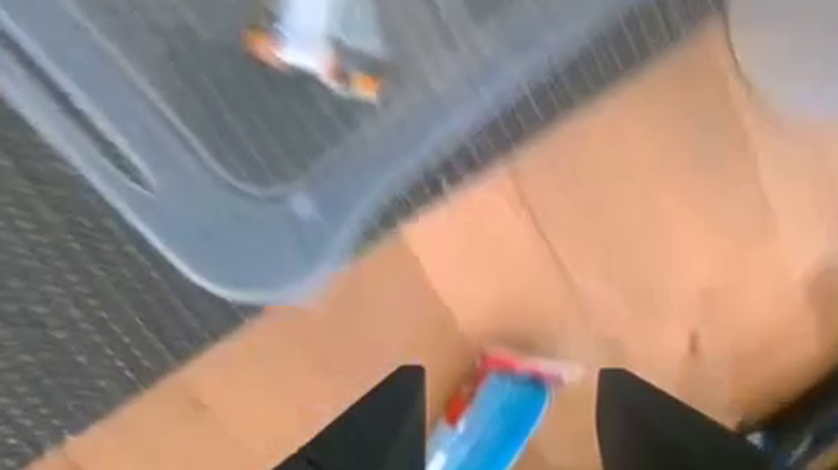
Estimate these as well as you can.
Move the end effector until it points at the lone blue bar seen at (479,450) — how far in each direction, sideways and vertical in cm? Just the number. Positive means right and down.
=> [-0.4, 9.4]
How much approach distance remains between the fingertips and the lone blue bar seen at (479,450) in cm? Just the number.
=> 12.0
